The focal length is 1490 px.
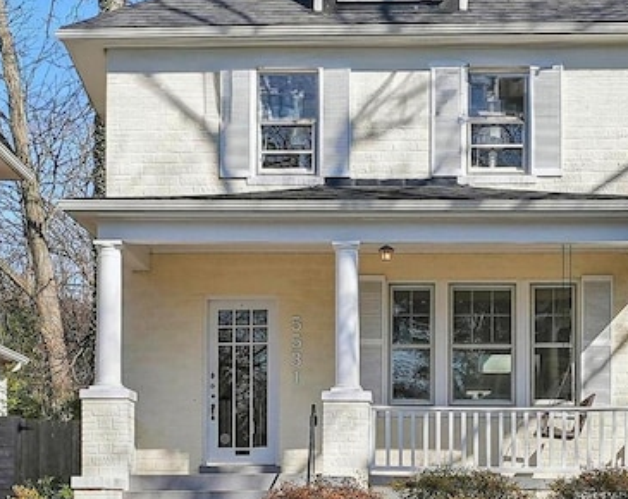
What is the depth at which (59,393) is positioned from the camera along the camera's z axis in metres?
24.9

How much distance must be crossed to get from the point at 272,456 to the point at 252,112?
4139mm

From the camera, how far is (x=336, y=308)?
16623mm

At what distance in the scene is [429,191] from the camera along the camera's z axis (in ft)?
55.6

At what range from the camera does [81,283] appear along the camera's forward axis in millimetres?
37550

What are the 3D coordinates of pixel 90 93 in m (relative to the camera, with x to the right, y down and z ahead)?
(-3.07, -2.14, 20.60)

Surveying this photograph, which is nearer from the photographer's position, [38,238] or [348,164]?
[348,164]

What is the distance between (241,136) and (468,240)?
3.22 metres

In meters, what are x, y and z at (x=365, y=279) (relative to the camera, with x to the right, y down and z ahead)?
(0.62, 0.36, 17.98)

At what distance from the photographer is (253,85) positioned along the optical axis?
17.9 m

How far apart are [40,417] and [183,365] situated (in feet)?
28.3

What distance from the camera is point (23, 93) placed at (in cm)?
2620

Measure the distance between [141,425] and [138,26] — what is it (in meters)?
4.80

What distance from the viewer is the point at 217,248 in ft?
58.2

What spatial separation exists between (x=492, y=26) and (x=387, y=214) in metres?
2.93

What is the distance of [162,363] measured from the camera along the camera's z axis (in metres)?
18.1

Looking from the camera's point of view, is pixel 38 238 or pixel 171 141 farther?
pixel 38 238

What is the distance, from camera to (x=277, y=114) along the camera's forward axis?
710 inches

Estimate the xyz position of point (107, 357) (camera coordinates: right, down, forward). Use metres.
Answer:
(-2.22, 1.16, 16.13)

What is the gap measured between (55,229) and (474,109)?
1736 centimetres

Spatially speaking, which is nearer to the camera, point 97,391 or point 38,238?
point 97,391
